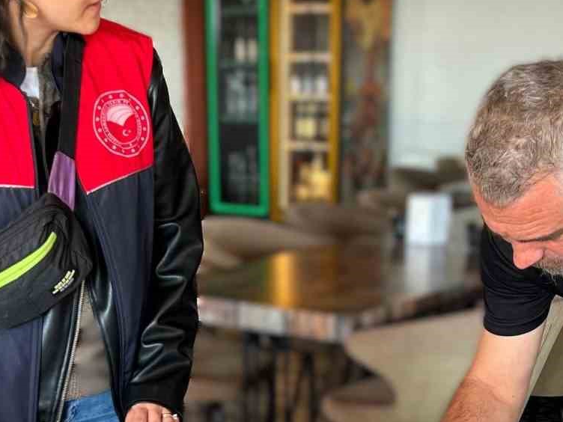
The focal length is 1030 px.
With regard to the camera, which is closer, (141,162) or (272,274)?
(141,162)

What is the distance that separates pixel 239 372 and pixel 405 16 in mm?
5305

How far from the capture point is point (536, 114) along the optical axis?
1.30m

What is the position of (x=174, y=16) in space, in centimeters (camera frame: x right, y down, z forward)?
(-84, -154, 813)

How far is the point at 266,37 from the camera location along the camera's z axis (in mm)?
8042

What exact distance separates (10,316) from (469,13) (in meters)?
6.84

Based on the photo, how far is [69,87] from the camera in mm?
1711

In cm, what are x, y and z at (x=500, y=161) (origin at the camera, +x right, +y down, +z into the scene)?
(28, -6, 132)

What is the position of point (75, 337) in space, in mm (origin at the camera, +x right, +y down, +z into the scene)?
(-339, 208, 1728)

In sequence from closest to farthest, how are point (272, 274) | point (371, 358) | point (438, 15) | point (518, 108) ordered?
point (518, 108) < point (371, 358) < point (272, 274) < point (438, 15)

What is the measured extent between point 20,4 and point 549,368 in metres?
1.10

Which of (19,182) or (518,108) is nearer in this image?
(518,108)

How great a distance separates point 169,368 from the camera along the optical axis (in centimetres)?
178

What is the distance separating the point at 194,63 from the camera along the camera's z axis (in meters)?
8.34

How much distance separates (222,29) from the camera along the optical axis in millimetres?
8217

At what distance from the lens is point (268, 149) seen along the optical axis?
27.0ft

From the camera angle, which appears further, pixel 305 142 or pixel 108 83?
pixel 305 142

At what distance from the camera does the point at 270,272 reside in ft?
12.2

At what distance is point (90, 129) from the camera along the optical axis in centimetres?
170

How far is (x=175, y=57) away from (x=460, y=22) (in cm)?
227

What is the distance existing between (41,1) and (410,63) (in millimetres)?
6935

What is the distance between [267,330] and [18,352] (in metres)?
1.59

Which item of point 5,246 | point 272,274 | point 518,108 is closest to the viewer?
point 518,108
